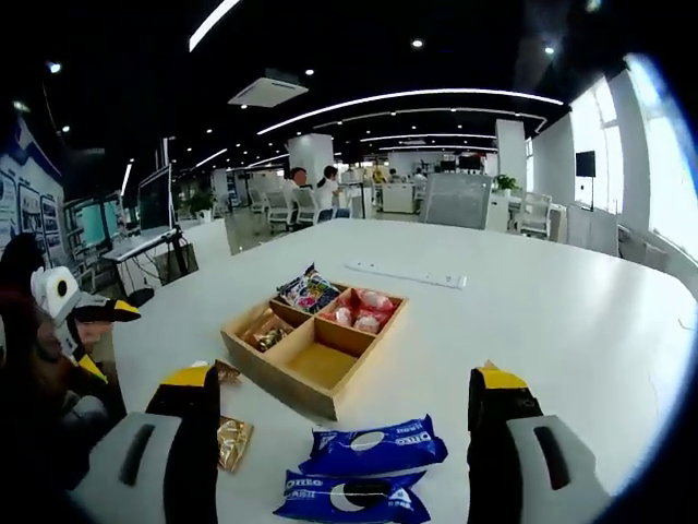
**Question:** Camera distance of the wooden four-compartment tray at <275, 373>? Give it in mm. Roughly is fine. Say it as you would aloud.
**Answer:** Two hundred thirty-three millimetres

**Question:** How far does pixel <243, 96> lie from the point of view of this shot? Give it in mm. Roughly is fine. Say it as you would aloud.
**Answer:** Two thousand four hundred three millimetres

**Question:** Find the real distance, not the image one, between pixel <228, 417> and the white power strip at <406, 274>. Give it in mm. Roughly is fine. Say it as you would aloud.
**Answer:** Four hundred fifty-eight millimetres

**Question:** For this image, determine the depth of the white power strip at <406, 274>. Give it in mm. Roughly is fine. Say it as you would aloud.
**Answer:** Five hundred twenty-six millimetres

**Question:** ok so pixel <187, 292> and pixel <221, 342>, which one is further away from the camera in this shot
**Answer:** Pixel <187, 292>

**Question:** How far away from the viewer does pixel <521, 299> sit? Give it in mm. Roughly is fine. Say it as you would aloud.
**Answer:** Three hundred sixty-six millimetres

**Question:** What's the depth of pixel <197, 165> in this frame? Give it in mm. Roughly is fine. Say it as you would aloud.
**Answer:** Four thousand nine hundred ninety-four millimetres

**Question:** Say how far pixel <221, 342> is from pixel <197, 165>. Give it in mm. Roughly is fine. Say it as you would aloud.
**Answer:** Six thousand seven hundred thirty-two millimetres

